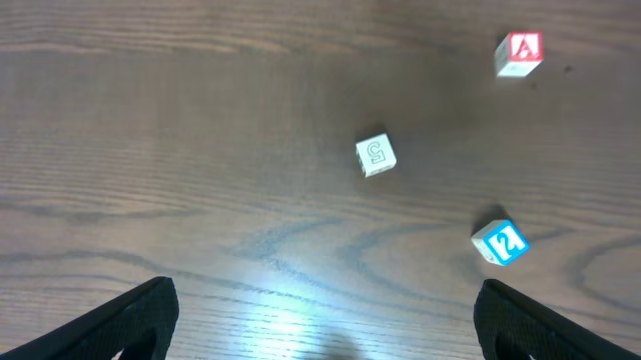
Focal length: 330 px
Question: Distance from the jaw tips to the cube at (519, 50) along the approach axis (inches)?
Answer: 10.1 inches

